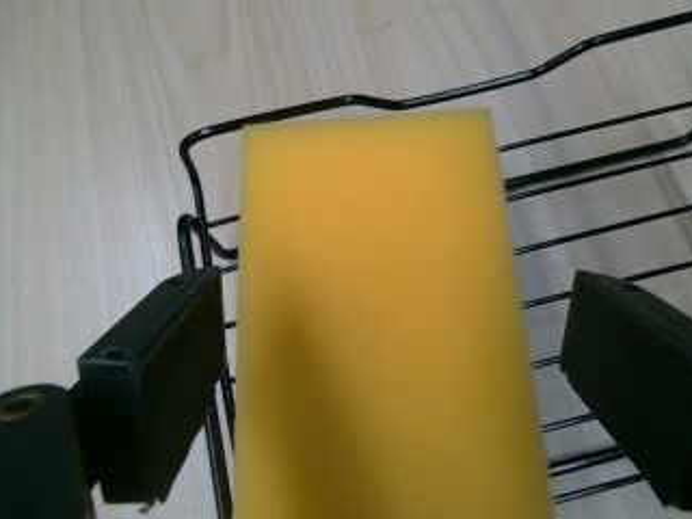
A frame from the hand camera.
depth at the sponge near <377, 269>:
11.5 cm
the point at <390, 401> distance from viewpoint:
10.5 cm
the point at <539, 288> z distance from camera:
17.7 cm
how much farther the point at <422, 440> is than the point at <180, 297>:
2.2 cm
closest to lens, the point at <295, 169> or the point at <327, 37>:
the point at <295, 169>
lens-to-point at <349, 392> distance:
10.6 cm
